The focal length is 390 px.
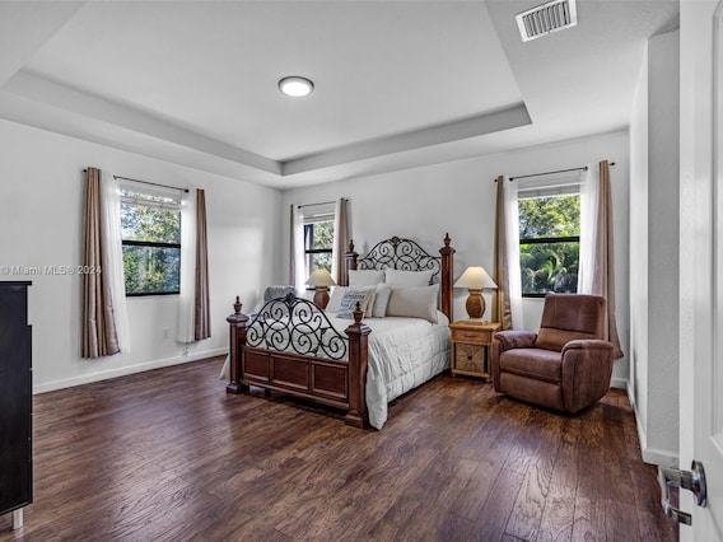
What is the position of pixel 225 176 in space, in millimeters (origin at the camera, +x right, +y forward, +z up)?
(-1927, 5505, 1346)

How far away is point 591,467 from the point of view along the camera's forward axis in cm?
238

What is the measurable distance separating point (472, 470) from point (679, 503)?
1841 mm

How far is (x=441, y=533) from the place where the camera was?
1783mm

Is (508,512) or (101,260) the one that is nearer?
(508,512)

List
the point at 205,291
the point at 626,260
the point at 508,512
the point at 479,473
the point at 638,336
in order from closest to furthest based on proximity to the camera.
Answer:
the point at 508,512 → the point at 479,473 → the point at 638,336 → the point at 626,260 → the point at 205,291

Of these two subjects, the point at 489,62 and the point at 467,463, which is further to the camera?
the point at 489,62

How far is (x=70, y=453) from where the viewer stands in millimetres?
2485

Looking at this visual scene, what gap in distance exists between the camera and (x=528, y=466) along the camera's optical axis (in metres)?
2.40

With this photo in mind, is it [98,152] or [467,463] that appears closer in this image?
[467,463]

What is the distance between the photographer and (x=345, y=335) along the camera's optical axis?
3224 millimetres

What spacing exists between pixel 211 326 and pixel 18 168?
276 cm

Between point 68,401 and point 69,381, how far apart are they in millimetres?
537

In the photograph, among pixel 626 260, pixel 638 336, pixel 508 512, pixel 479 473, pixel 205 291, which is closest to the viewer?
pixel 508 512

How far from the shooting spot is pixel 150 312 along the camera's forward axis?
4705 millimetres

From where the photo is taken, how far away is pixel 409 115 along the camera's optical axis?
401 centimetres

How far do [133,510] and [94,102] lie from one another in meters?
3.39

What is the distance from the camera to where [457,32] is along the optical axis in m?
2.65

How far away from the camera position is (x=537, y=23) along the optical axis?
2315 millimetres

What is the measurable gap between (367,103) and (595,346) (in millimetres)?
2870

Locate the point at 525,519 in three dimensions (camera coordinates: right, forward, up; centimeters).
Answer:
(77, 189, -118)

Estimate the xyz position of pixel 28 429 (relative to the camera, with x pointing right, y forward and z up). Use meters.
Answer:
(-1.54, 1.76, -0.73)

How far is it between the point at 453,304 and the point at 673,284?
2.63 m
